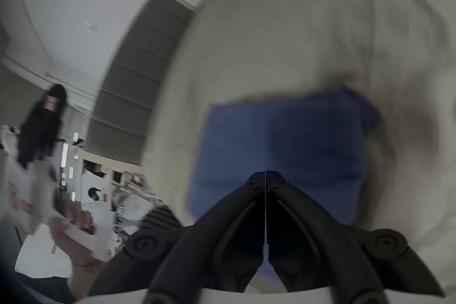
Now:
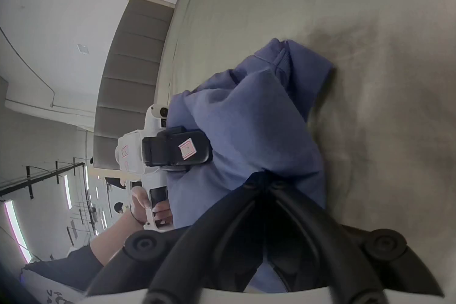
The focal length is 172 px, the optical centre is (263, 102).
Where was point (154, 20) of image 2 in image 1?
[172, 18]
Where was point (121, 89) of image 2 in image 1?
[127, 78]
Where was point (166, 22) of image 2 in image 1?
[184, 23]
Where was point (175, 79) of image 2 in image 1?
[196, 86]
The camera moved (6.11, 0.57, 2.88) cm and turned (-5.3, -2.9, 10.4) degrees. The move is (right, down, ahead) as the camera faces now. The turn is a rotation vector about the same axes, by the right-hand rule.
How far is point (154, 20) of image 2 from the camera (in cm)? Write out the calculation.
In image 1: (172, 18)
Lens distortion: too large to triangulate
Depth ≈ 94.2 cm
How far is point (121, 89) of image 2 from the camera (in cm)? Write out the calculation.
In image 1: (127, 78)
Lens distortion: too large to triangulate
Depth ≈ 76.1 cm
